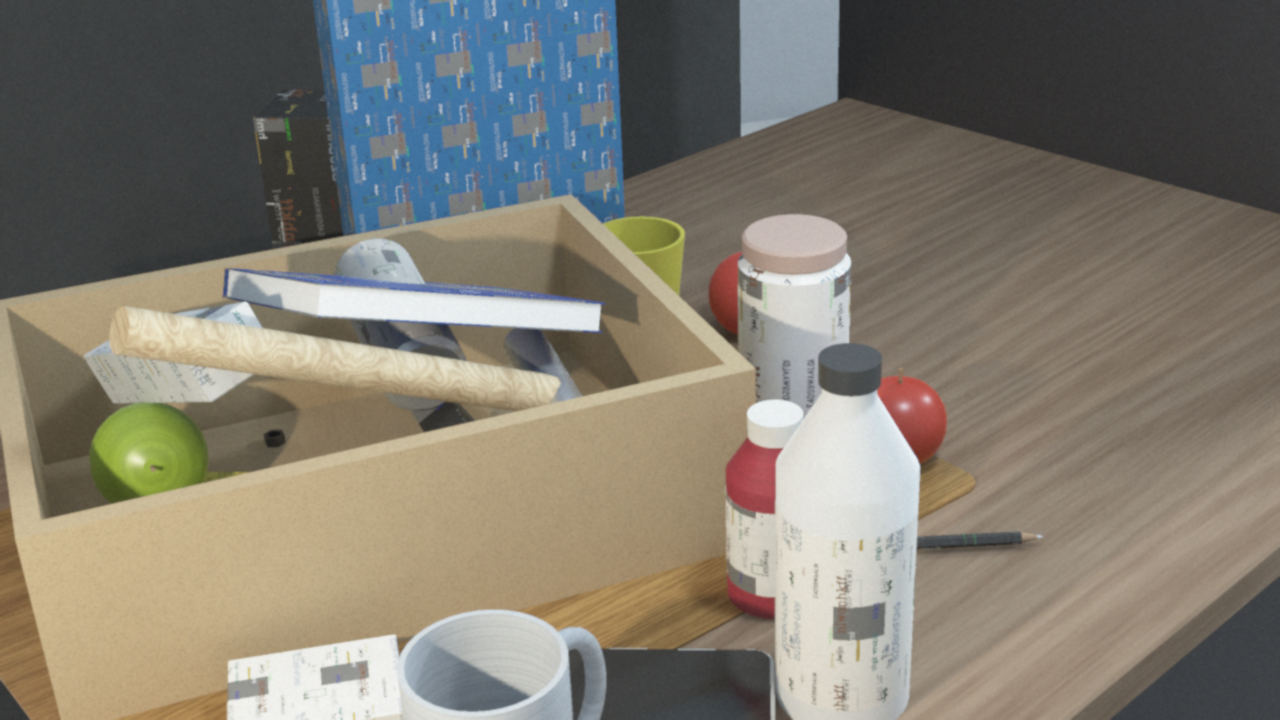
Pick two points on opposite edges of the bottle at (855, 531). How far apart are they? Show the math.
Real size ≈ 6.8 cm
Edges: (776, 531), (916, 532)
Size in pixels = sqrt((916 - 776)^2 + (532 - 531)^2) = 140 px
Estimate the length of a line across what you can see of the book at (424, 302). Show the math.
Real size ≈ 22.7 cm
Edges: (223, 288), (599, 315)
Size in pixels = sqrt((599 - 223)^2 + (315 - 288)^2) = 377 px
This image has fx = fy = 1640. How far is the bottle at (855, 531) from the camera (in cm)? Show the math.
Distance = focal length * real size / size in pixels = 1640 * 6.8 / 140 = 79.7 cm
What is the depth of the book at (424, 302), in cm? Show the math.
Distance = focal length * real size / size in pixels = 1640 * 22.7 / 377 = 98.7 cm
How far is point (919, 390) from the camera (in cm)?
103.4
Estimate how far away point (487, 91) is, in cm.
113.0
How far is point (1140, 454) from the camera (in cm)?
106.3
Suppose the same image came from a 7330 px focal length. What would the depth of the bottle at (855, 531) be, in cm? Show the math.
Distance = focal length * real size / size in pixels = 7330 * 6.8 / 140 = 356.0 cm
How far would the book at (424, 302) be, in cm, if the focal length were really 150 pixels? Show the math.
Distance = focal length * real size / size in pixels = 150 * 22.7 / 377 = 9.0 cm
